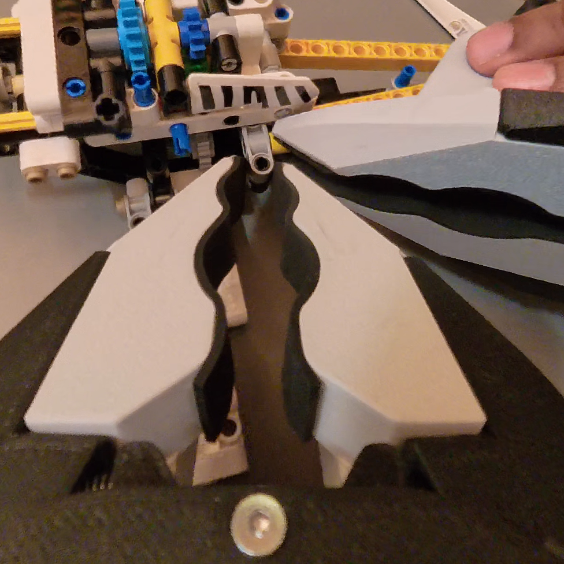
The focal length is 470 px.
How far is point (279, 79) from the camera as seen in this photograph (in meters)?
0.126

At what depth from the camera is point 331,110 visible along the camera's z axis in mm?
129

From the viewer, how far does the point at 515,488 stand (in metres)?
0.063

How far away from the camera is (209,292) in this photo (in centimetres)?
8.7

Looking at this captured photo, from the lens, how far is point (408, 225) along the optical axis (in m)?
0.149

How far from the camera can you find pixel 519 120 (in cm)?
10.2
